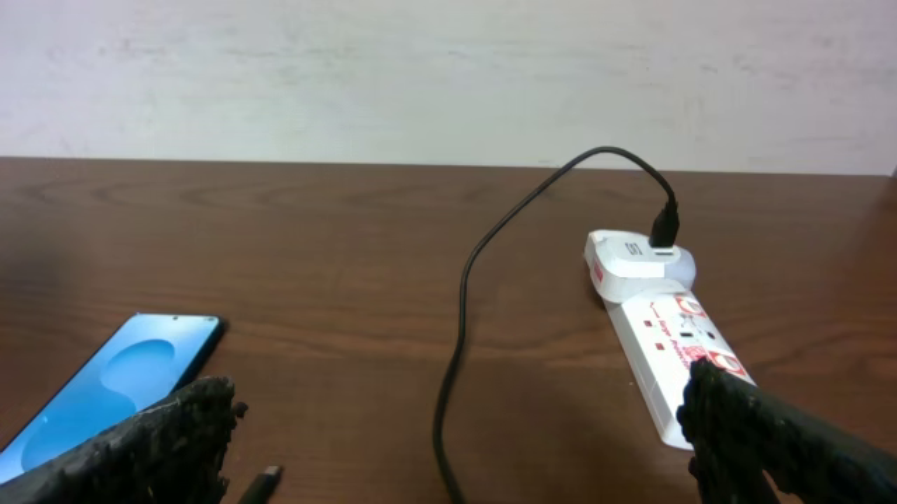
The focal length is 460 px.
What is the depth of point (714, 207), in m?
0.505
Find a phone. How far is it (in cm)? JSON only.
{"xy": [147, 361], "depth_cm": 30.3}
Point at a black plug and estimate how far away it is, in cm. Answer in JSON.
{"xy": [665, 228], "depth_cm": 32.3}
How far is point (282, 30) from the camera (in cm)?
52.3
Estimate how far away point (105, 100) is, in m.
0.579
